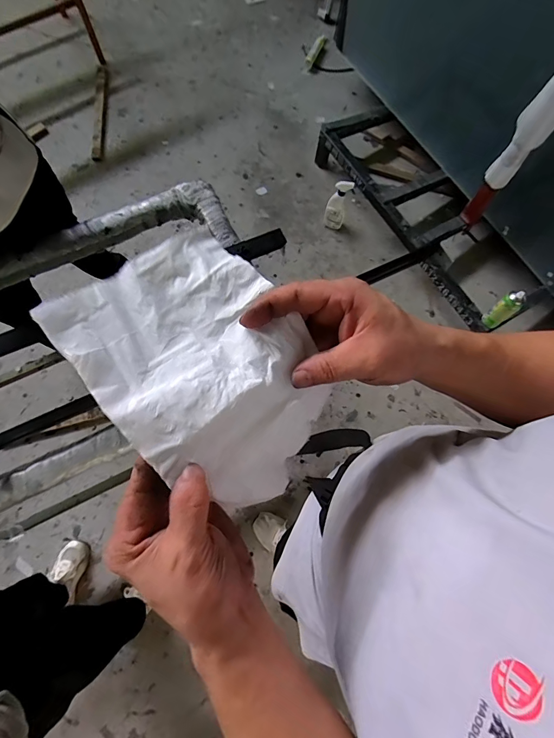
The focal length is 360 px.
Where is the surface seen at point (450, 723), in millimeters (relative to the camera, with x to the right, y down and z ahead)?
(90, 184, 188)

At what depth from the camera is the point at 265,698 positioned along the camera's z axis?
0.812ft

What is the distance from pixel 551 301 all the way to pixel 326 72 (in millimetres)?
1730

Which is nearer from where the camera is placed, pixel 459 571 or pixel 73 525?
pixel 459 571

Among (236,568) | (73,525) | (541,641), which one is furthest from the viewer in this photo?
(73,525)

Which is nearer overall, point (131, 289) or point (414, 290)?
point (131, 289)

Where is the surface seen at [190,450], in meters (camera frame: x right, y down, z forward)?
(-0.059, 0.056, 0.248)

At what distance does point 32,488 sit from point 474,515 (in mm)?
733

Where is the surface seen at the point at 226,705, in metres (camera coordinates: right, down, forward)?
(-0.033, 0.223, 0.240)

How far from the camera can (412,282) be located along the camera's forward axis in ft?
5.16

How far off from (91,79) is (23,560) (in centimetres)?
252.4

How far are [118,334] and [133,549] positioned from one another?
14.6 cm

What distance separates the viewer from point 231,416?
26.4cm

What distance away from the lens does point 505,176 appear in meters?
1.27

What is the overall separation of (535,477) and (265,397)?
190 mm

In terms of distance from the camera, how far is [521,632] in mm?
183

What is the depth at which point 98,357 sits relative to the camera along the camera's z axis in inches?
9.65

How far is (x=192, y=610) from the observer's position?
0.23 metres

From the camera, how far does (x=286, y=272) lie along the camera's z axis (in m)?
1.68

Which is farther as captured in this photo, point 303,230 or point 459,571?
point 303,230

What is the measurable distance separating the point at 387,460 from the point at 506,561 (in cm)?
18.6

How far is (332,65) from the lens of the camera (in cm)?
205.0

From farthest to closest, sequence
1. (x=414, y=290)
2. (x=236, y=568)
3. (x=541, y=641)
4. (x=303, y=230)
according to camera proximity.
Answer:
(x=303, y=230), (x=414, y=290), (x=236, y=568), (x=541, y=641)
